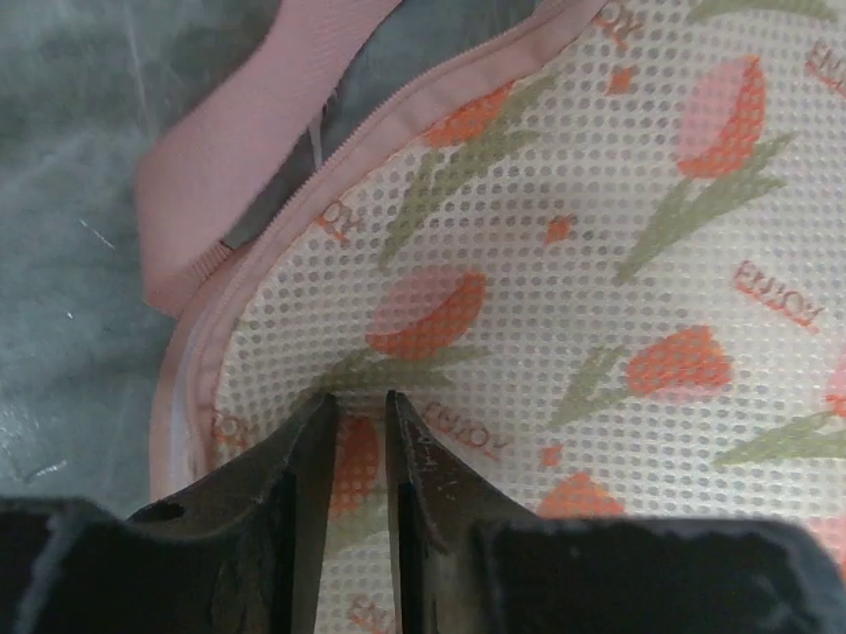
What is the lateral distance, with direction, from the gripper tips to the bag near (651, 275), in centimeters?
right: 6.8
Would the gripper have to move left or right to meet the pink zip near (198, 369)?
left
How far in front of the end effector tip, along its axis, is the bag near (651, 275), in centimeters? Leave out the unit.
1.6
